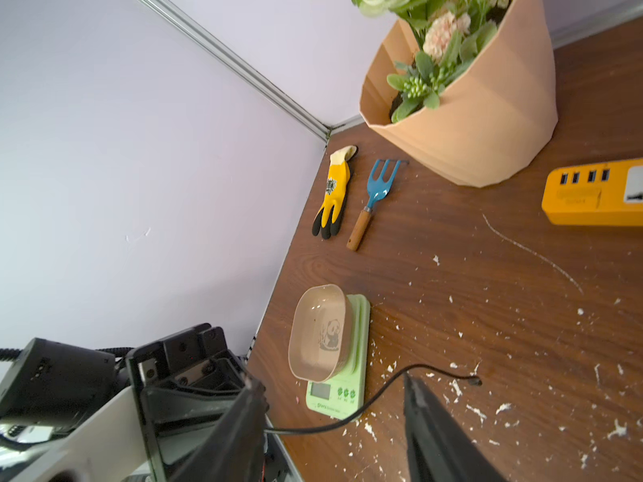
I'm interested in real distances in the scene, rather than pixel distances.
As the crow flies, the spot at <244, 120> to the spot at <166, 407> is 73.1 centimeters.
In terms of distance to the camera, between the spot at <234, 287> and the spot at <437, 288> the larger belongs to the spot at <234, 287>.
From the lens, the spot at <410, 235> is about 45.3 centimeters away.
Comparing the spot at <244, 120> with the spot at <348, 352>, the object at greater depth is the spot at <244, 120>.
